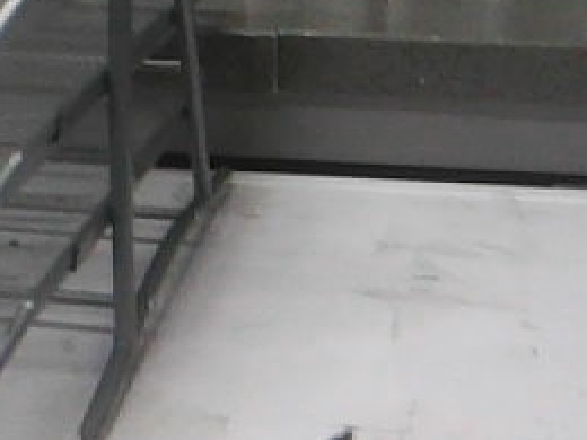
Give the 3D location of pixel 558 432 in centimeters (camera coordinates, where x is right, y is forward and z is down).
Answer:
(11.2, 46.7, 9.0)

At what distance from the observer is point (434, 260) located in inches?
23.97

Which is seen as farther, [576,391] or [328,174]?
[328,174]

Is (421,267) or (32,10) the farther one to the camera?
(421,267)

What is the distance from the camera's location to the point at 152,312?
0.557 metres

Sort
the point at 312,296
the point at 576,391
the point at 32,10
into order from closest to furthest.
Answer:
the point at 32,10, the point at 576,391, the point at 312,296

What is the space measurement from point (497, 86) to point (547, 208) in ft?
0.261

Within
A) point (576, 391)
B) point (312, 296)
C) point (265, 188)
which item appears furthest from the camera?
point (265, 188)

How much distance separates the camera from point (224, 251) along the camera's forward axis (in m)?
0.619

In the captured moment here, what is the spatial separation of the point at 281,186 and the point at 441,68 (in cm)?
12.2

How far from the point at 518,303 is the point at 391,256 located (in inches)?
3.15

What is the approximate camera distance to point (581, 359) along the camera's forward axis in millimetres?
519

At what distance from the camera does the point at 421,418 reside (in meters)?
0.475

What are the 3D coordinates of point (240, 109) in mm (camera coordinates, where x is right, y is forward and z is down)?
(-33, 706, -70)

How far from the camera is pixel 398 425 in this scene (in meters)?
0.470

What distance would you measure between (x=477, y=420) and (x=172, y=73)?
0.261m

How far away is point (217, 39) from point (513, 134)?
0.191 meters

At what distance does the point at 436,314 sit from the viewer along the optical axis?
0.556 m

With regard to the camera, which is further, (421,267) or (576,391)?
(421,267)

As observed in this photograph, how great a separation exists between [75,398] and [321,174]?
0.282m

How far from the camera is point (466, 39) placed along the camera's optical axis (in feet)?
2.199

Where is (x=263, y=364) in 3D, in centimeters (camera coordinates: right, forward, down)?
(-1.4, 51.4, 6.7)

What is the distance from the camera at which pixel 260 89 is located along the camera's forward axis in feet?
2.283
